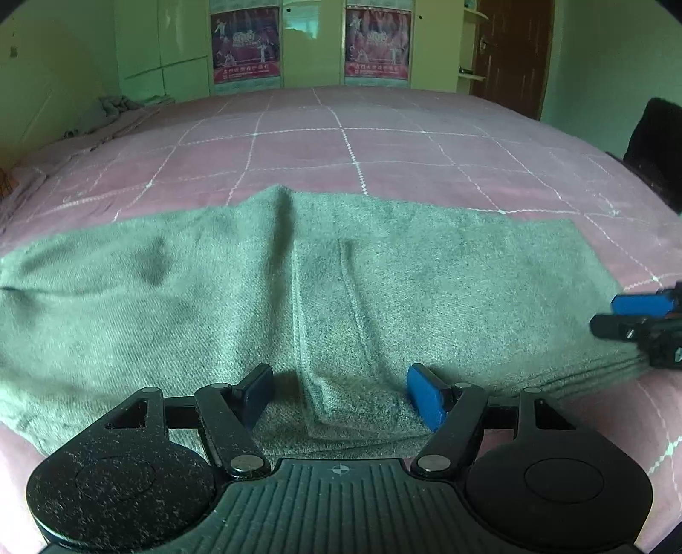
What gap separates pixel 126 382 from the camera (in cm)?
12.8

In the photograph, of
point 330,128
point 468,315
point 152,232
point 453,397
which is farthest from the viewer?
point 330,128

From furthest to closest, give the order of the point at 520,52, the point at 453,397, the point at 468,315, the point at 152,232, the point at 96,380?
1. the point at 520,52
2. the point at 152,232
3. the point at 468,315
4. the point at 96,380
5. the point at 453,397

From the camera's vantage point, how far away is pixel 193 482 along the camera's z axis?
1.99 inches

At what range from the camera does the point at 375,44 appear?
1422 mm

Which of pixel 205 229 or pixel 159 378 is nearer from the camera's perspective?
pixel 159 378

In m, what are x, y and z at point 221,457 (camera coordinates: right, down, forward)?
(-0.028, 0.037, 0.062)

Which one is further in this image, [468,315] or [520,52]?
[520,52]

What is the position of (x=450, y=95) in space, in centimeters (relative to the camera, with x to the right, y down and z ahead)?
(40.4, -73.6, 95.7)

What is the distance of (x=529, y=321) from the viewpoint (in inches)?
6.81

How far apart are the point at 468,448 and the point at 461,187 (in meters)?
0.343

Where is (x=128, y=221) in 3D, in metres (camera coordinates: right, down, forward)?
(-0.209, -0.072, 0.255)

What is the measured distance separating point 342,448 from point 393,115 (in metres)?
0.668

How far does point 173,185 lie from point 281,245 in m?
0.237

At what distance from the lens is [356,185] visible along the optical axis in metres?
0.342

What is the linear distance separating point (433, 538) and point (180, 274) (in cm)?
21.8

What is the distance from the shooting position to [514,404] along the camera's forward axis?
0.279 ft

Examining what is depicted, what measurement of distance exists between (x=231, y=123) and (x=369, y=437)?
65.4cm

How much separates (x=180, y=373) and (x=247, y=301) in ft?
0.205

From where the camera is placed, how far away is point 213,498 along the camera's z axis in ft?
0.160

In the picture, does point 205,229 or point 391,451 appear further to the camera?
point 205,229

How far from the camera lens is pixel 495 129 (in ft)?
1.957

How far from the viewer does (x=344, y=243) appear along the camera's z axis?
0.752 feet
